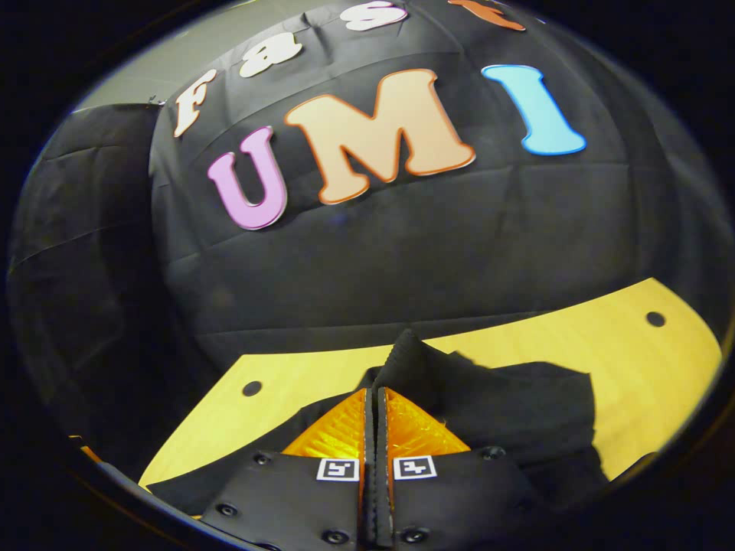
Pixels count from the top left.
### Depth check: which is nearer the camera, the surface at column 472, row 275 or the surface at column 558, row 320?
The surface at column 558, row 320.

### Distance, the surface at column 197, row 167 to the surface at column 386, row 474?
Around 872mm.

### From the camera's point of view, how much farther is the surface at column 197, row 167 than the surface at column 205, row 454?
Around 340mm.

